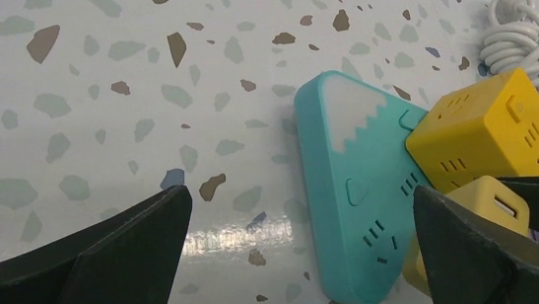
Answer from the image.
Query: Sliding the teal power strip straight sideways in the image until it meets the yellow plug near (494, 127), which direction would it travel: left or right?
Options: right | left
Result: right
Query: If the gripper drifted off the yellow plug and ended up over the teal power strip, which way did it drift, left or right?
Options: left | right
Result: left
